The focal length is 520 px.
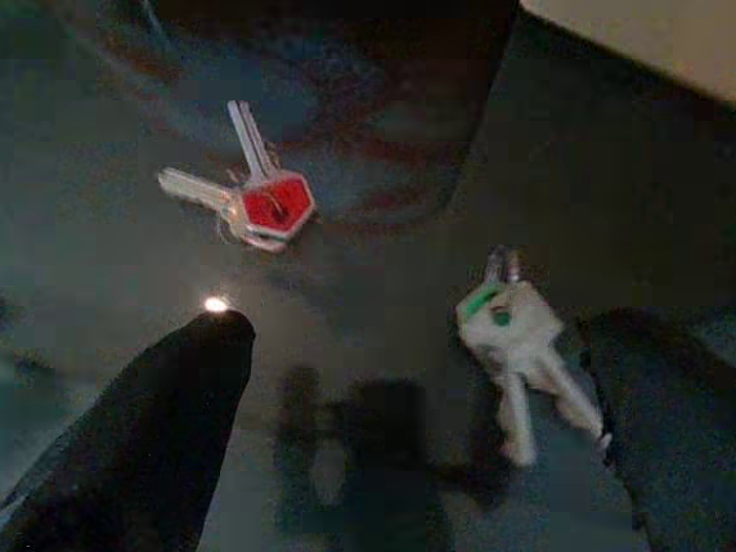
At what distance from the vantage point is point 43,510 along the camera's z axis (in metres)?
0.05

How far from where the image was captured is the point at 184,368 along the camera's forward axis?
3.03 inches

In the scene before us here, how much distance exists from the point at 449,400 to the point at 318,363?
4.4cm

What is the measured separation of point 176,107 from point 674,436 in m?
0.19

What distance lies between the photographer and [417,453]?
0.533 feet

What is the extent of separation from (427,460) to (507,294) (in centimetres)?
5.8

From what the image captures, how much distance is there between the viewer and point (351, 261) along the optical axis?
17.8 centimetres

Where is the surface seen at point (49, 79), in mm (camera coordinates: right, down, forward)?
(-119, -73, 198)

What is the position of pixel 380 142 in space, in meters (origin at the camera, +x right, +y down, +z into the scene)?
(0.004, -0.048, 0.188)

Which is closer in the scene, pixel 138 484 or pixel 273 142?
pixel 138 484

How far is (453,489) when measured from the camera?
16.0 cm

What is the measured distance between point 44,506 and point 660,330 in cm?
8.6

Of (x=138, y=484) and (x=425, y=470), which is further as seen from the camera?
(x=425, y=470)

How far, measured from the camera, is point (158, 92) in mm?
195

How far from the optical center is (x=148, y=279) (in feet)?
0.58

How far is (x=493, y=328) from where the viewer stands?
0.16 m

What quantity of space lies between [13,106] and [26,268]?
0.209 ft

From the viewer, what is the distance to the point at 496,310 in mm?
163

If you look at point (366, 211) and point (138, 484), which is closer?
point (138, 484)

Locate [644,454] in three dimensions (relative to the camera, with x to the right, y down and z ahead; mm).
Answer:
(42, 27, 78)

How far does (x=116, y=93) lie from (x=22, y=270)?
0.07 metres
